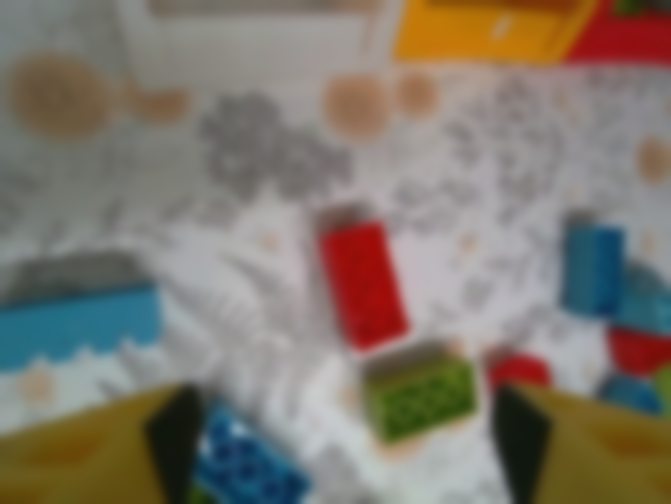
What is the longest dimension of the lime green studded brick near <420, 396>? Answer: Estimated 6.6 cm.
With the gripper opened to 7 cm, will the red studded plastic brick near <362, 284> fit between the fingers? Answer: Yes.
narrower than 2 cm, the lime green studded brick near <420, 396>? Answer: No.
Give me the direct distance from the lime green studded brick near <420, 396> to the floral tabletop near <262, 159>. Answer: It's about 15.6 cm.
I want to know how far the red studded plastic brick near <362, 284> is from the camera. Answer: Roughly 21.6 cm from the viewpoint.
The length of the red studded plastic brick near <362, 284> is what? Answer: That's around 6.4 cm.
